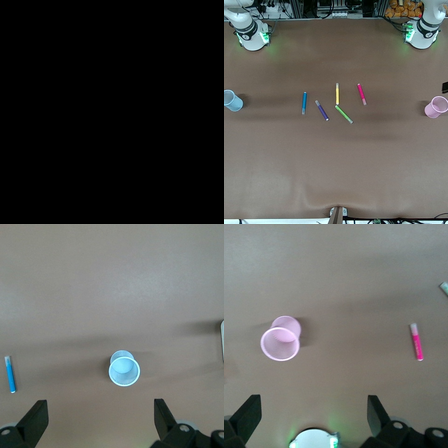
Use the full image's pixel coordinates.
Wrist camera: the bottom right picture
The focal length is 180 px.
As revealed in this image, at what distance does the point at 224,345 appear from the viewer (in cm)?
51.8

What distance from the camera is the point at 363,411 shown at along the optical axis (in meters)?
0.674

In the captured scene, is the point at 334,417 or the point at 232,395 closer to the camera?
the point at 232,395

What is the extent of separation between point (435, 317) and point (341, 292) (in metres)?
0.288

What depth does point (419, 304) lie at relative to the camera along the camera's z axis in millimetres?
525

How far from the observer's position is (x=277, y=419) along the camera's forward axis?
2.144 ft

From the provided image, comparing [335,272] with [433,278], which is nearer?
[335,272]

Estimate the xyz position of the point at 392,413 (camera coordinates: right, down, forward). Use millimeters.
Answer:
(212, 293, 692)

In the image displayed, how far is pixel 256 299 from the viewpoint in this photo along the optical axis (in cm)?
47.4

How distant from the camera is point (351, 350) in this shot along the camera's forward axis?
0.564 m

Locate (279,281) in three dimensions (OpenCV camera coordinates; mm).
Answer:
(-146, -141, 462)

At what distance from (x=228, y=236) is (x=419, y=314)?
0.539 metres

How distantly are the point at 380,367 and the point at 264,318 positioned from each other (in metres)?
0.393

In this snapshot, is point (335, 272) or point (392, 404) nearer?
point (335, 272)

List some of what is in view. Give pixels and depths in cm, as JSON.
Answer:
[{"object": "pink cup", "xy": [281, 346], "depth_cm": 50.1}]

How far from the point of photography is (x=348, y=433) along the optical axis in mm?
719

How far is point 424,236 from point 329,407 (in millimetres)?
590

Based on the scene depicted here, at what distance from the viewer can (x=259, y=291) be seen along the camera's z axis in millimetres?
467
